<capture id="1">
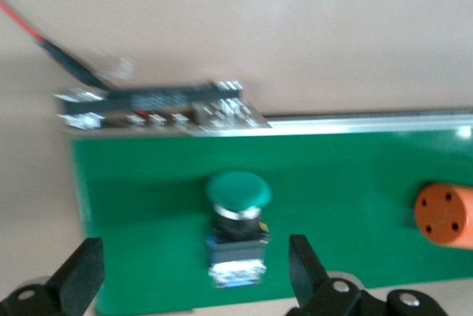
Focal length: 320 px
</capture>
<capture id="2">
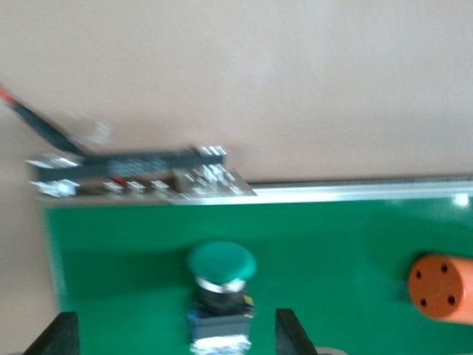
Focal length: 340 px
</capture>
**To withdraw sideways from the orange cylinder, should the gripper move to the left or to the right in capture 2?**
left

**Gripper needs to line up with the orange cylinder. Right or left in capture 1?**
right

